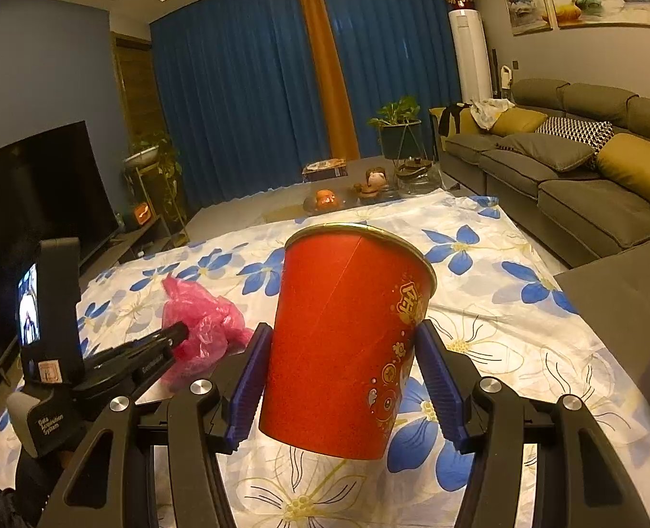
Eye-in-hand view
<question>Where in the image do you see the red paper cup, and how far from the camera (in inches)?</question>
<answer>346,350, 3.6 in</answer>
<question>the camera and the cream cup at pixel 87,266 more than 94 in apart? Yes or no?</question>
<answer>cream cup not found</answer>
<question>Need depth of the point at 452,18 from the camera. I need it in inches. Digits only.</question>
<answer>79.2</answer>
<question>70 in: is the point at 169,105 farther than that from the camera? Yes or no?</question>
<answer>yes</answer>
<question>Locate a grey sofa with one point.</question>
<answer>586,173</answer>
